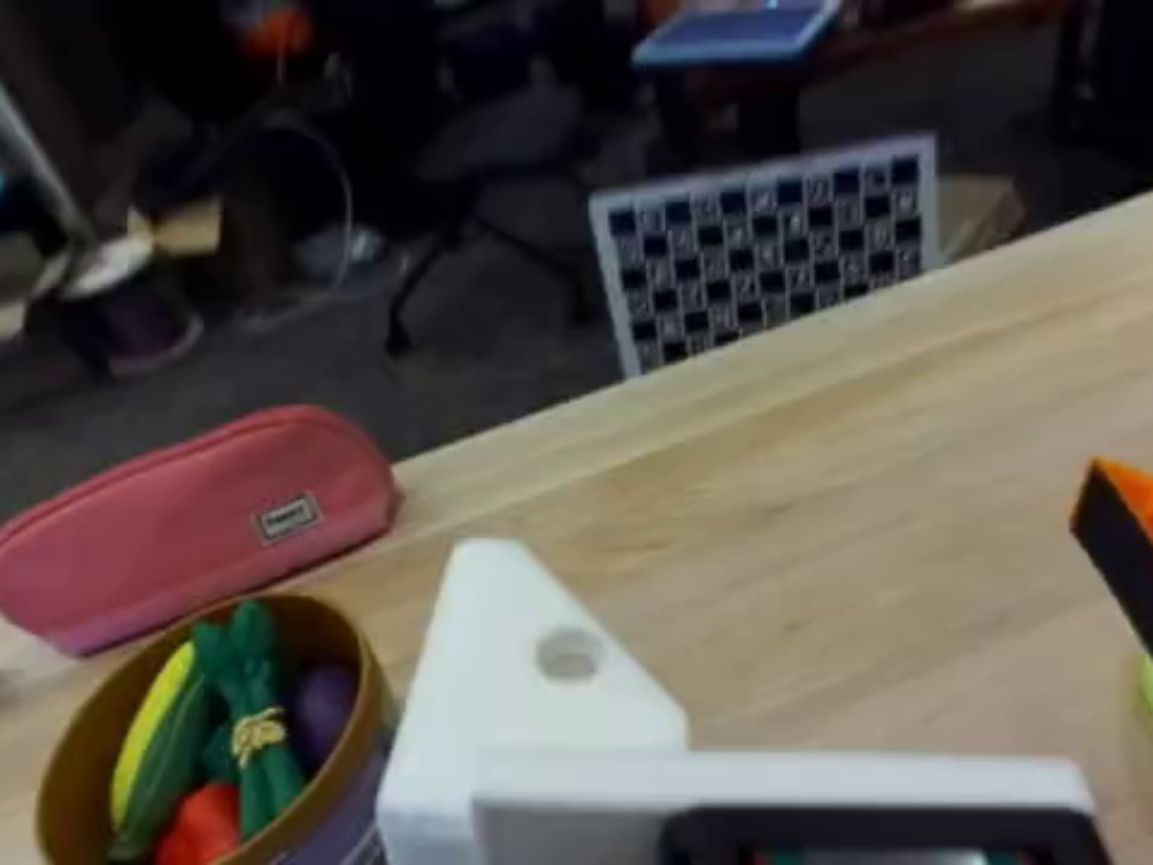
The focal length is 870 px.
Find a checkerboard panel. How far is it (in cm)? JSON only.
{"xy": [762, 239], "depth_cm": 160.4}
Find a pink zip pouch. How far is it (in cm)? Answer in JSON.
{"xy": [183, 515], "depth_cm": 52.7}
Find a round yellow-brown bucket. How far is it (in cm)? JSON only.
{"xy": [85, 782], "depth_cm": 37.6}
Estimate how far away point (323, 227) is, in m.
3.032
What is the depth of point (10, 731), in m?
0.517
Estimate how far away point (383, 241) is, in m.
2.988
